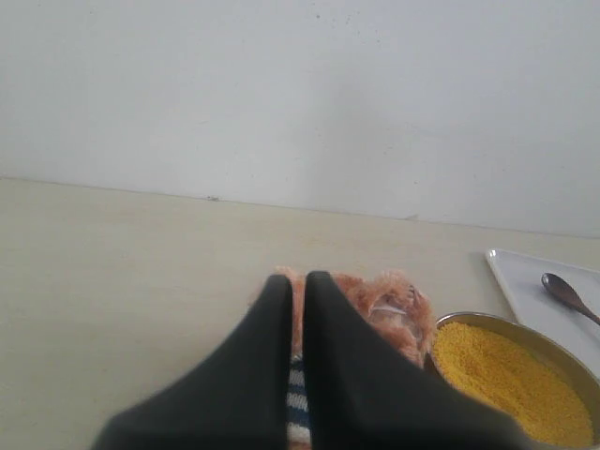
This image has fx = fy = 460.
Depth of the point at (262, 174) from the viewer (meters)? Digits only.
0.691
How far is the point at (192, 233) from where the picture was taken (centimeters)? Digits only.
59.2
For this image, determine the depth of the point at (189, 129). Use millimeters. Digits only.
641
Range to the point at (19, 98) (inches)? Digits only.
23.1
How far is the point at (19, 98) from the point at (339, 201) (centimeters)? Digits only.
46.1
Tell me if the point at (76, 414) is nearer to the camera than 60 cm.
yes
